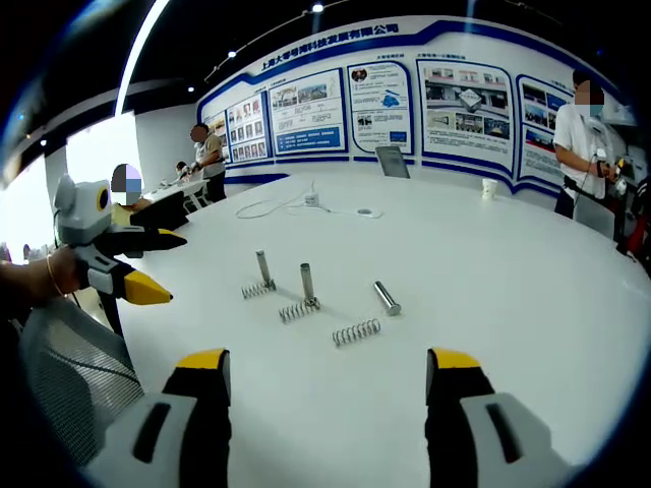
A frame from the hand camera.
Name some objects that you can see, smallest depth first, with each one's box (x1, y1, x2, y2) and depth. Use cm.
1. metal spring: [333, 318, 380, 347]; 22.5 cm
2. metal pin: [373, 281, 402, 316]; 23.9 cm
3. metal pin: [300, 263, 315, 301]; 24.7 cm
4. metal spring: [279, 297, 320, 322]; 26.2 cm
5. metal pin: [256, 250, 272, 286]; 28.7 cm
6. metal spring: [242, 280, 276, 299]; 30.6 cm
7. paper cup: [482, 178, 497, 199]; 64.8 cm
8. gray laptop: [375, 146, 410, 179]; 134.3 cm

